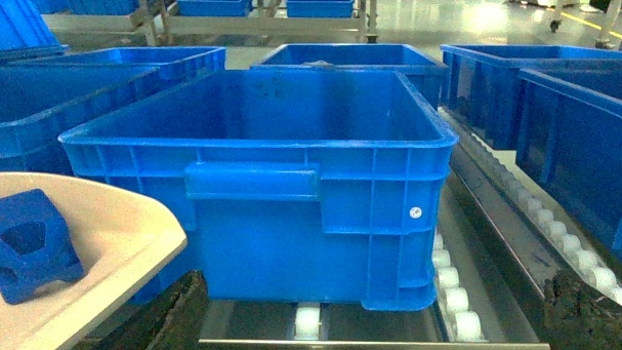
With respect to the gripper tips, the lateral displacement of the tray near [104, 247] is 0.194 metres to the left.
For the fingertips to be even with the tray near [104, 247], the arm must advance 0.177 metres.
